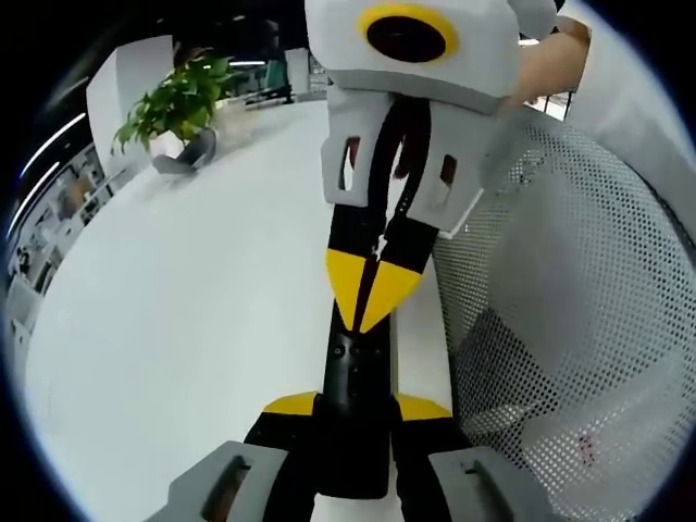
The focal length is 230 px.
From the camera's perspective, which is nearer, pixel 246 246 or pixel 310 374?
pixel 310 374

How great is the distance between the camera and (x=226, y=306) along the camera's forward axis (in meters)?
0.166

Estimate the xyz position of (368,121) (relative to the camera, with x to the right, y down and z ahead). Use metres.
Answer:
(0.004, -0.071, 0.084)

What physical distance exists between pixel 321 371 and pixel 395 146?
0.446ft

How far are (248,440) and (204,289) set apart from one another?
0.160 metres

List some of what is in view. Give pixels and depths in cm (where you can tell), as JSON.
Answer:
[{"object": "slim black remote control", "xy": [353, 375], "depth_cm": 11.1}, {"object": "potted plant", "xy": [174, 109]}, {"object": "white table", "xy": [196, 315], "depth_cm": 15.8}]

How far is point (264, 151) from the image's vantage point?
16.05 inches

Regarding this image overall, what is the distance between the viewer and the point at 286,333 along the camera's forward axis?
0.152 metres

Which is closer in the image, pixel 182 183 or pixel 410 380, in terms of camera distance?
pixel 410 380

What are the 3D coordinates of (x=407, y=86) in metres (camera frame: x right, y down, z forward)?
(0.019, -0.079, 0.068)

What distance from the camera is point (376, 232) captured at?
109 millimetres

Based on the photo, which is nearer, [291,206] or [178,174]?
[291,206]

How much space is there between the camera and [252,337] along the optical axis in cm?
14.9

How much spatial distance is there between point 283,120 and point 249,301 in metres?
0.812

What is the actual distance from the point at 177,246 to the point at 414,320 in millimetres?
280

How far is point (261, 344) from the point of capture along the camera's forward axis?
5.75 inches

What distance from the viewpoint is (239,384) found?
0.126 meters

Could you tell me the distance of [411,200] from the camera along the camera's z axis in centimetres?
9.7
